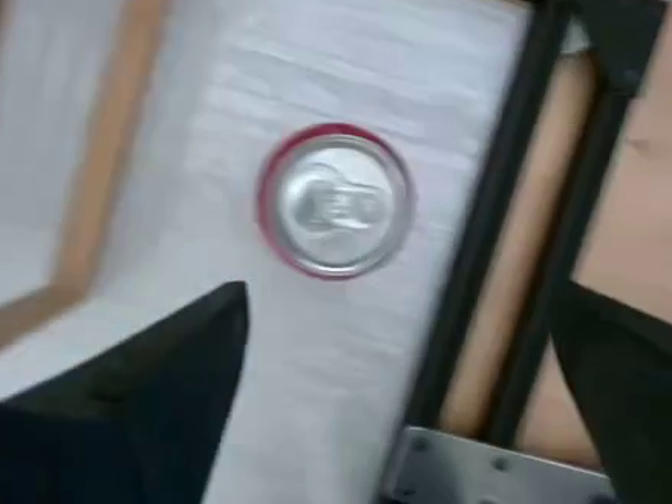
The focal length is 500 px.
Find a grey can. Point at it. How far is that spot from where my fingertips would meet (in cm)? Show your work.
Where the fingertips would meet: at (401, 313), depth ≈ 10.9 cm
Grey can: at (336, 199), depth ≈ 31.6 cm
Forward = object depth - fingertip depth = 31.6 - 10.9 = 20.7 cm
Right of the fingertips ≈ -2.2 cm
Down from the fingertips ≈ -3.7 cm
Straight-line distance = sqrt(forward^2 + right^2 + down^2) = sqrt(20.7^2 + (-2.2)^2 + (-3.7)^2) = 21.1 cm
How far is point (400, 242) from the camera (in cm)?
32.3
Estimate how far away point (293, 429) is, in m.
0.328
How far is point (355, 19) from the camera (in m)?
0.305
